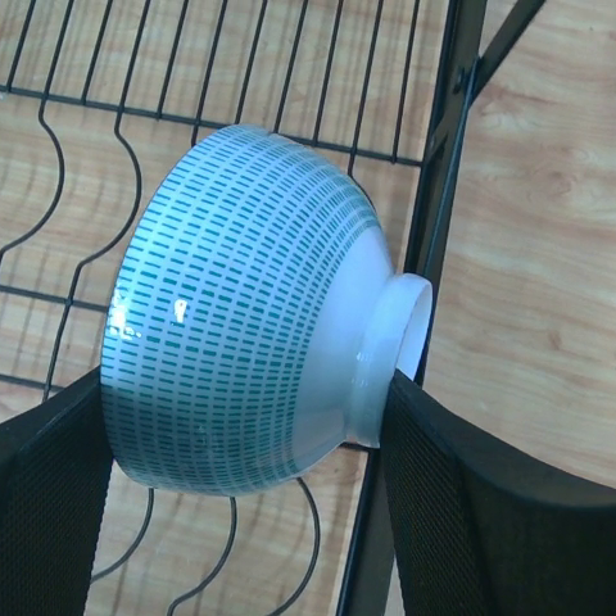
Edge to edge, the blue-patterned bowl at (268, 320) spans 7 cm.
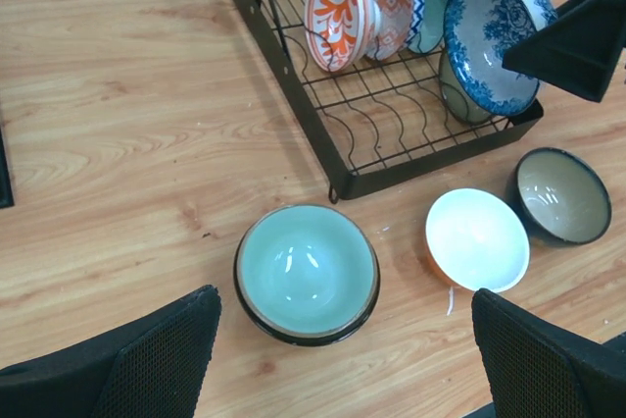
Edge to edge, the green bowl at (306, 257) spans 12 cm.
